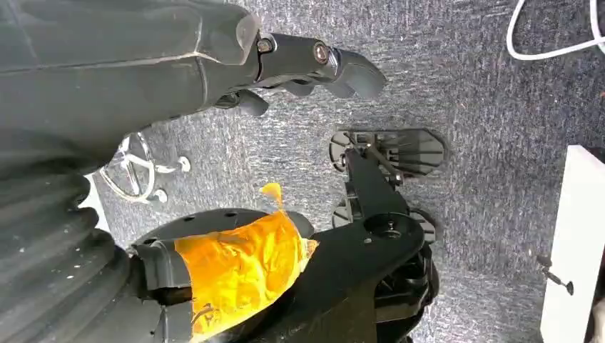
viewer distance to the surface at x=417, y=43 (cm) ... 51.8
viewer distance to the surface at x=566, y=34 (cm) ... 42.6
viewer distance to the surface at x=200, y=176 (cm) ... 88.6
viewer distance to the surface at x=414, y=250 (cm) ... 23.2
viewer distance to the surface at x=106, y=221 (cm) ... 125.3
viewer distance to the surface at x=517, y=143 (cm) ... 49.3
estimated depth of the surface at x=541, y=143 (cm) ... 47.7
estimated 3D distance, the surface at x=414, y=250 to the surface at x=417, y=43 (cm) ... 41.1
